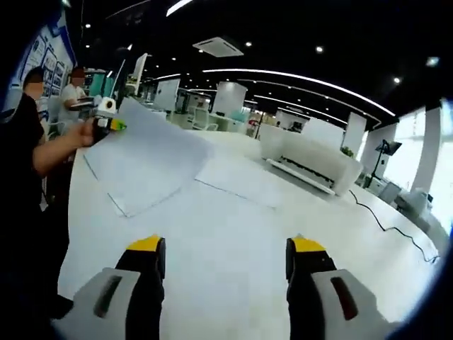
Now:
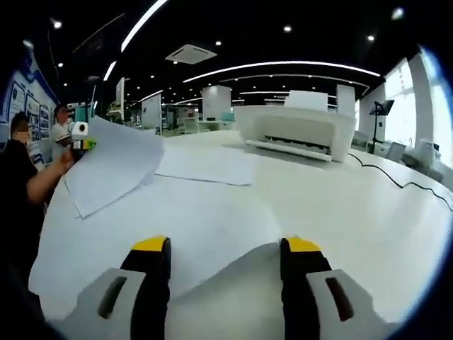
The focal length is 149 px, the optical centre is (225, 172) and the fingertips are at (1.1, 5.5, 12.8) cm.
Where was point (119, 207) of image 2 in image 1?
[163, 210]
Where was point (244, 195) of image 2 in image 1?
[269, 218]
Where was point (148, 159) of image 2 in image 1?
[190, 162]
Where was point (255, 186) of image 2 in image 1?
[278, 210]
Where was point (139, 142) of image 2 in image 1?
[180, 140]
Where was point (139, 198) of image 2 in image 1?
[180, 203]
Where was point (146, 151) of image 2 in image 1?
[188, 153]
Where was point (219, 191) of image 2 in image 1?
[250, 209]
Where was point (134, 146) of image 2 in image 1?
[173, 144]
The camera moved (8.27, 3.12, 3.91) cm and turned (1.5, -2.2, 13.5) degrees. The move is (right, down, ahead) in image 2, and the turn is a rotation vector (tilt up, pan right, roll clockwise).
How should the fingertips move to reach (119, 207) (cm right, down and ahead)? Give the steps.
Match in image 1: (163, 210)
Lens distortion: too large to triangulate
Depth ≈ 16.3 cm
Right of the camera ≈ -14.5 cm
Down from the camera ≈ 4.9 cm
From the fingertips = (right, down, depth) - fingertips = (-14.5, 4.9, 16.3) - (1.1, 5.5, 12.8) = (-15.6, -0.6, 3.5) cm
Between the fingers? no
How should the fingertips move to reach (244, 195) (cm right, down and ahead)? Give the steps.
Match in image 1: (269, 218)
Lens distortion: too large to triangulate
Depth ≈ 20.6 cm
Right of the camera = (x - centre x) × depth / focal length = (244 - 225) × 20.6 / 149 = 2.6 cm
Down from the camera = (y - centre y) × depth / focal length = (195 - 172) × 20.6 / 149 = 3.2 cm
From the fingertips = (right, down, depth) - fingertips = (2.6, 3.2, 20.6) - (1.1, 5.5, 12.8) = (1.5, -2.3, 7.8) cm
Between the fingers? no
